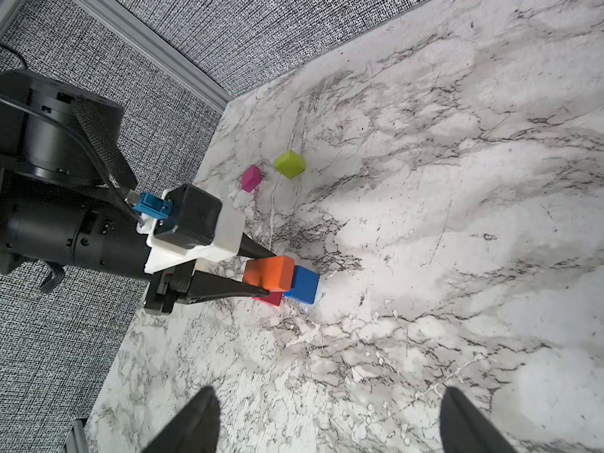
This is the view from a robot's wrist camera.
### Suppose the magenta block seen at (250, 179) and the blue block seen at (302, 285) were aligned directly in front of the lens, one behind the other. Which would hide the other, the blue block seen at (302, 285) or the magenta block seen at (250, 179)?
A: the blue block B: the magenta block
A

### Which of the orange block seen at (269, 271) or the lime block seen at (290, 163) leaves more empty space between itself and the top of the image?
A: the lime block B: the orange block
B

### If this photo were flipped horizontally, would the lime block seen at (290, 163) appear on the left or right side of the gripper?
A: right B: left
A

